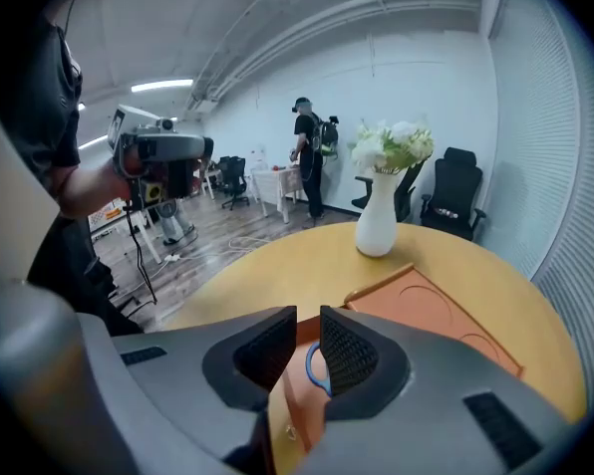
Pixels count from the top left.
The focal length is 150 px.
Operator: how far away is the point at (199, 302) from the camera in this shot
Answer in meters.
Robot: about 0.286 meters
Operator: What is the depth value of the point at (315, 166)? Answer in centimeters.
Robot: about 188.2 centimeters
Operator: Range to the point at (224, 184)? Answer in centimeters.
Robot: about 300.6 centimeters
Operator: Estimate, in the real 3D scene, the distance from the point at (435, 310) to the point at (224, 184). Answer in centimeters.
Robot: about 357.9 centimeters
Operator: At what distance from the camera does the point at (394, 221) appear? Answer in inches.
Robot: about 12.0 inches
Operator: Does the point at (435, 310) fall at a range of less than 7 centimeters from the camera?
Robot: no
